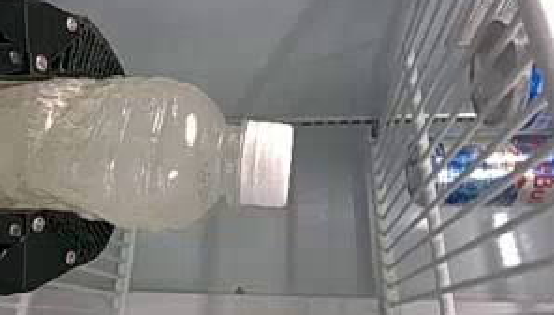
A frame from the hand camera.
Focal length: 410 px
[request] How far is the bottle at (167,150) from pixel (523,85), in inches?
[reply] 5.3 in or so.
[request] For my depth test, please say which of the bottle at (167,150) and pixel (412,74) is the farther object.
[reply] Pixel (412,74), by depth.
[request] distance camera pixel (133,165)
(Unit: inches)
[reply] The depth is 4.8 in.
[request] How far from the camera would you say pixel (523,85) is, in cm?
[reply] Roughly 16.0 cm.
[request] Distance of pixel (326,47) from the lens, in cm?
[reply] Looks like 35.1 cm.
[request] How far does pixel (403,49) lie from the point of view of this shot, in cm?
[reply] Looks like 33.4 cm.
